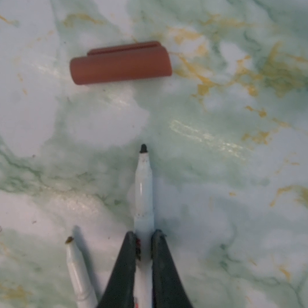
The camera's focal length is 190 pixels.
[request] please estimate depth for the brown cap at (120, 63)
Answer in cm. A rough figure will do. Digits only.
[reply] 8
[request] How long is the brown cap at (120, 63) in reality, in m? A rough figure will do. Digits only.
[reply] 0.04
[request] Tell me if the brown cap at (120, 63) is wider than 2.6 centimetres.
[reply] No.
